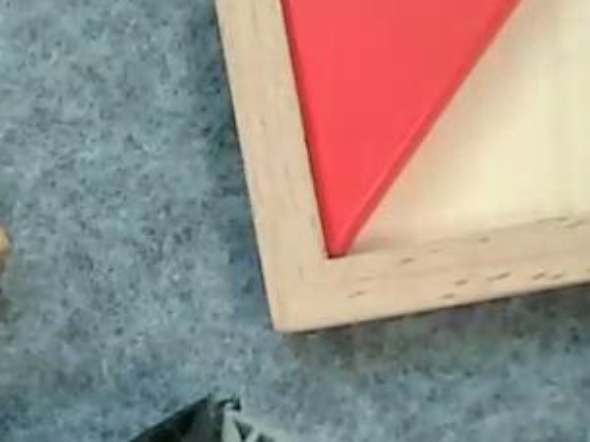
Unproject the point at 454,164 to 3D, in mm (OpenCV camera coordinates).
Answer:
(24, -8, 132)

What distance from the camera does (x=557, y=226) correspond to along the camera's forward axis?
123mm

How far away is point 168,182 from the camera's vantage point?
139 millimetres

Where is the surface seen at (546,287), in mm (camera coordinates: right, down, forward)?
(35, 9, 122)

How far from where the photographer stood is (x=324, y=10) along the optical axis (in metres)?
0.130

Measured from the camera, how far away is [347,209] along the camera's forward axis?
0.125 metres

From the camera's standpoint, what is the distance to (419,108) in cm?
12.6

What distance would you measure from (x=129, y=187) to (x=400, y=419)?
0.055 metres

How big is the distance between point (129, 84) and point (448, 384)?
6.8cm

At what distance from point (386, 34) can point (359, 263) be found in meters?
0.033

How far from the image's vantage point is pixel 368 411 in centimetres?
13.0

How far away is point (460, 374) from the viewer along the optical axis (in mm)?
130

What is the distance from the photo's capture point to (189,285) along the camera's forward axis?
0.136 meters

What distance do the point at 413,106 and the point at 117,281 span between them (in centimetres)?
5.2

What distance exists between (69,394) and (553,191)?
3.14 inches

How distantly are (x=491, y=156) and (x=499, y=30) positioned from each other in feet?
0.062

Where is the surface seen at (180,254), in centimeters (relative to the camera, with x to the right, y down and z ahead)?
(-1.8, 0.5, 13.7)

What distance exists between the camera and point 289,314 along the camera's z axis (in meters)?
0.124
